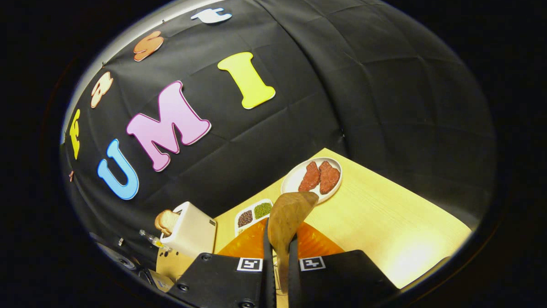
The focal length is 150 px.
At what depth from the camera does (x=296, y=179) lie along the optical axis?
1.671ft

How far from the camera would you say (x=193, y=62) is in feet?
1.622

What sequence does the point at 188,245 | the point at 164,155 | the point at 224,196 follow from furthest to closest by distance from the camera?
1. the point at 224,196
2. the point at 164,155
3. the point at 188,245

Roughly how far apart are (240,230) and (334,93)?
84.9 centimetres

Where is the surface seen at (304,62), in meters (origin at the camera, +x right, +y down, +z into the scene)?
(0.170, -0.599, 0.674)

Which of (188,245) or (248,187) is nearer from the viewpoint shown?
(188,245)

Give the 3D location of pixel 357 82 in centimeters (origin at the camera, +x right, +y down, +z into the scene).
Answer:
(40.8, -40.2, 55.3)

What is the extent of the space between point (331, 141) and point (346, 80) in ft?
1.367

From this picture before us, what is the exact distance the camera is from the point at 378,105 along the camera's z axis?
1.788 ft

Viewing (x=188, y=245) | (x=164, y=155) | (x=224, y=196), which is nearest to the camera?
(x=188, y=245)

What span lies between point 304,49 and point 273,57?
195 millimetres

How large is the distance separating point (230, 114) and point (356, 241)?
677mm

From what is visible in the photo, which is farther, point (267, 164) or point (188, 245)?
point (267, 164)

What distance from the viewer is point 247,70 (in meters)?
0.592

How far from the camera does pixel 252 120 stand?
653 millimetres

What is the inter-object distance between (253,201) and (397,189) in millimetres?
482

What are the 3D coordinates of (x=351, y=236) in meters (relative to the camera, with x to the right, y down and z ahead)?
(0.166, 0.202, 0.234)

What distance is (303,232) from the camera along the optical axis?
0.103 m

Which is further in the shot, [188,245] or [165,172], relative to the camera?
[165,172]

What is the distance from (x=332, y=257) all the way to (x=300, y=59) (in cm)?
91.8

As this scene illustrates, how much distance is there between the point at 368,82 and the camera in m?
0.509

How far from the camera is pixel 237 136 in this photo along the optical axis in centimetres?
64.3

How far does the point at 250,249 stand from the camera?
0.257 feet
